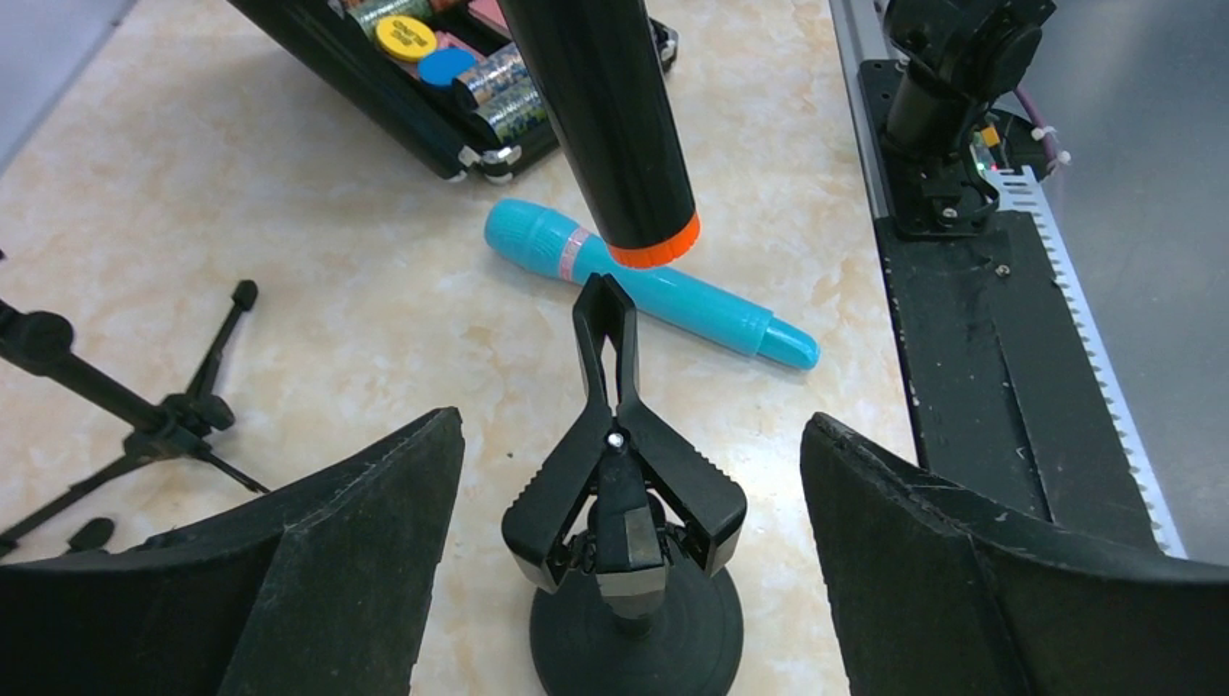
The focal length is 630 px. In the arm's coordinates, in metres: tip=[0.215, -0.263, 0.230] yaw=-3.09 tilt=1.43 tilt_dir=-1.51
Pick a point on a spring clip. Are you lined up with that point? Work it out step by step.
Spring clip: pixel (623, 479)
Spot straight below the gripper: (624, 429)
Offset right in the picture ≈ 0.000 m
Offset up in the picture ≈ -0.014 m
Picture right, in the arm's axes = (cos(yaw), sin(yaw)) = (cos(-3.09), sin(-3.09)) = (-0.999, -0.052)
Picture up, in the arm's axes = (-sin(yaw), cos(yaw)) = (0.052, -0.999)
Move = offset right * picture right + offset up * picture up = 0.000 * (-0.999, -0.052) + (-0.014) * (0.052, -0.999) = (-0.001, 0.014) m
New position = tip + move = (0.215, -0.263) + (-0.001, 0.014) = (0.214, -0.249) m
Length of the move = sqrt((-0.001)^2 + 0.014^2) = 0.014 m
Lined up (within 0.02 m)? 0.014 < 0.02, so yes
